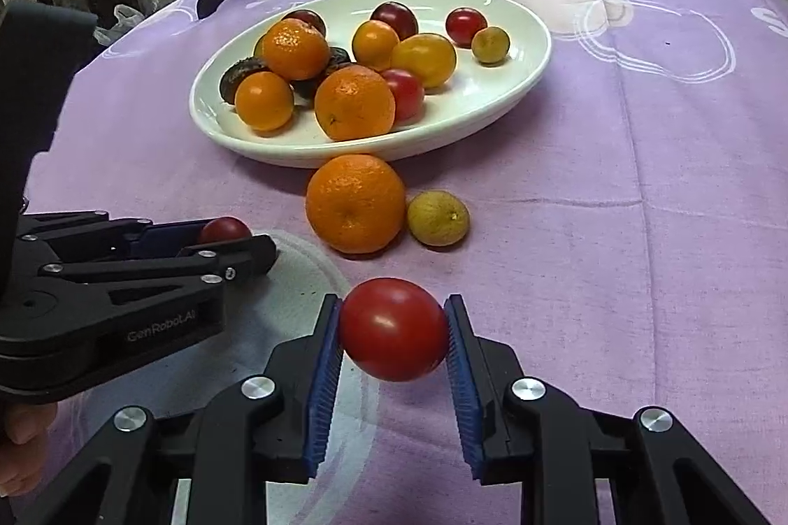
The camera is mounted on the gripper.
1. How much jaw opening does the small round yellow-green fruit @ [435, 212] require?
A: 2.7 cm
B: 4.6 cm
A: 2.7 cm
2. How far does the small round yellow-green fruit @ [435, 212] lie from the point of view of this shot?
A: 4.9 cm
B: 18.5 cm
C: 9.5 cm
B: 18.5 cm
